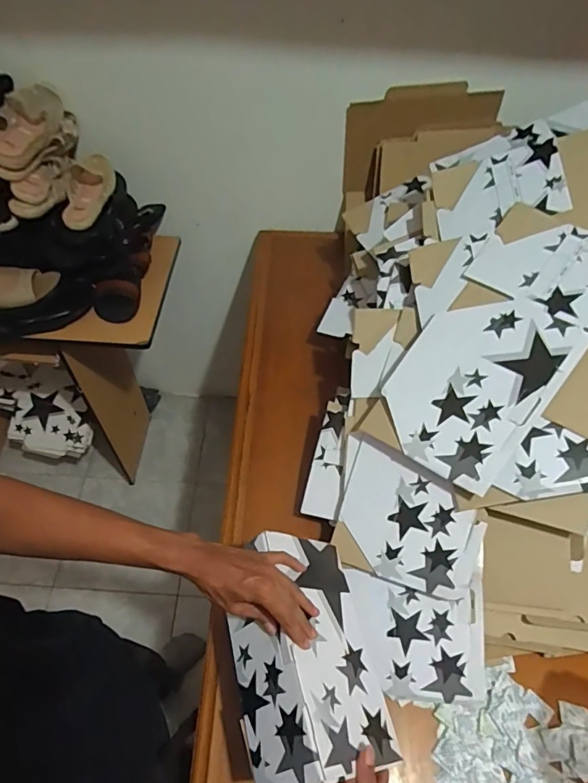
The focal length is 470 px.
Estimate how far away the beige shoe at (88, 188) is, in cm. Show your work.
Edges: (95, 155), (83, 231)
Actual span parallel to the image plane ~ 16.0 cm
Span in pixels = sqrt((95 - 83)**2 + (231 - 155)**2) = 77 px
Depth = focal length * actual span / span in pixels = 470 * 16.0 / 77 = 97.7 cm
